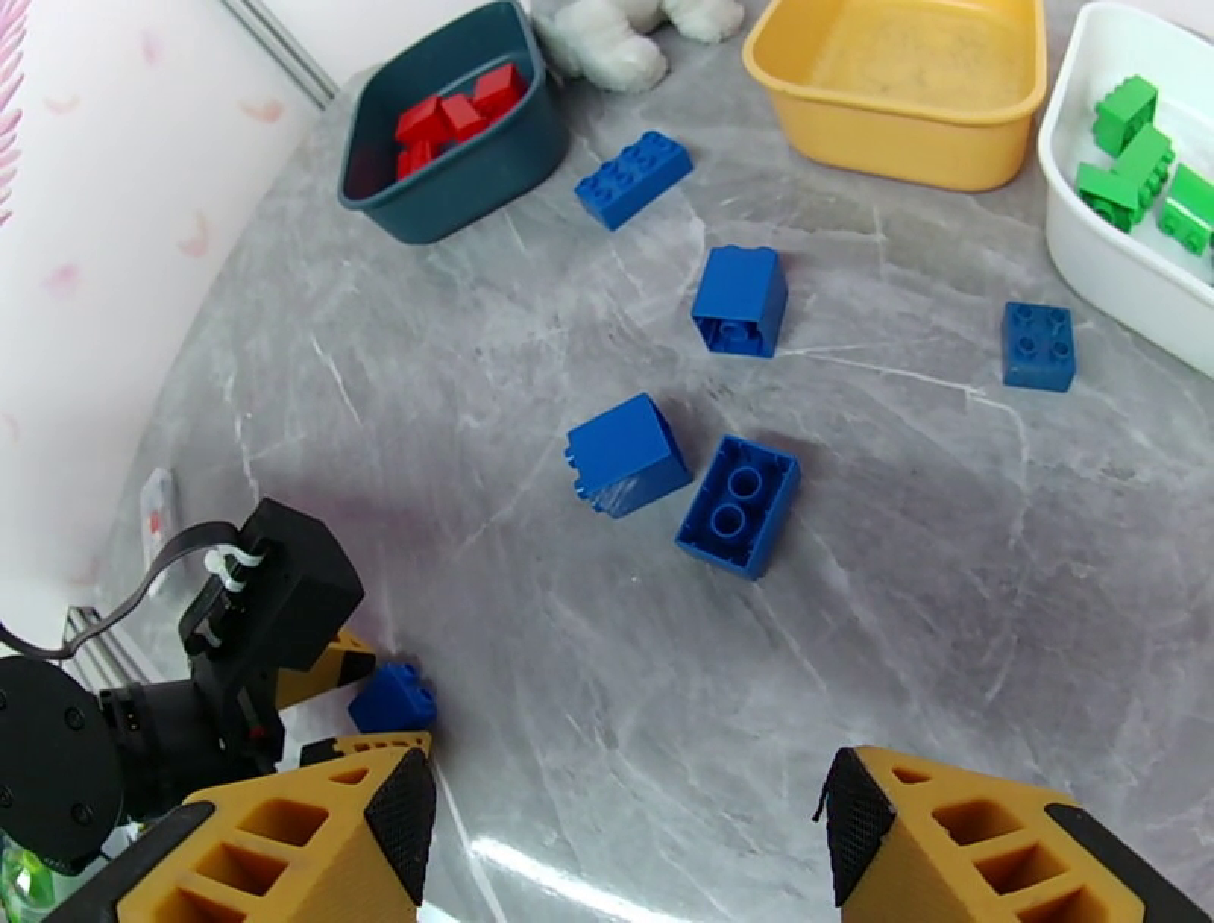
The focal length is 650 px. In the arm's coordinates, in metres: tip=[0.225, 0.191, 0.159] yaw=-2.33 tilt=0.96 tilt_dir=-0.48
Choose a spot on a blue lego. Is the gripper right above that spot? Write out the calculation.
Blue lego: at (739, 507)
Going straight down, the gripper lands at: (779, 752)
Error right in the picture: about -0.007 m
Error up in the picture: about 0.093 m
Picture right, in the arm's axes = (cos(yaw), sin(yaw)) = (cos(-2.33), sin(-2.33)) = (-0.688, -0.725)
Picture up, in the arm's axes = (-sin(yaw), cos(yaw)) = (0.725, -0.688)
Move = error right * picture right + error up * picture up = -0.007 * (-0.688, -0.725) + 0.093 * (0.725, -0.688) = (0.072, -0.059) m
New position = tip + move = (0.225, 0.191) + (0.072, -0.059) = (0.297, 0.132) m
Length of the move = sqrt(0.072^2 + (-0.059)^2) = 0.093 m
Lined up (within 0.02 m)? 0.093 >= 0.02, so no
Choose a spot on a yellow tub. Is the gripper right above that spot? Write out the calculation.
Yellow tub: at (920, 91)
Going straight down, the gripper lands at: (779, 752)
Error right in the picture: about 0.137 m
Error up in the picture: about 0.339 m
Picture right, in the arm's axes = (cos(yaw), sin(yaw)) = (cos(-2.33), sin(-2.33)) = (-0.688, -0.725)
Picture up, in the arm's axes = (-sin(yaw), cos(yaw)) = (0.725, -0.688)
Move = error right * picture right + error up * picture up = 0.137 * (-0.688, -0.725) + 0.339 * (0.725, -0.688) = (0.152, -0.333) m
New position = tip + move = (0.225, 0.191) + (0.152, -0.333) = (0.377, -0.142) m
Length of the move = sqrt(0.152^2 + (-0.333)^2) = 0.366 m
Lined up (within 0.02 m)? 0.366 >= 0.02, so no
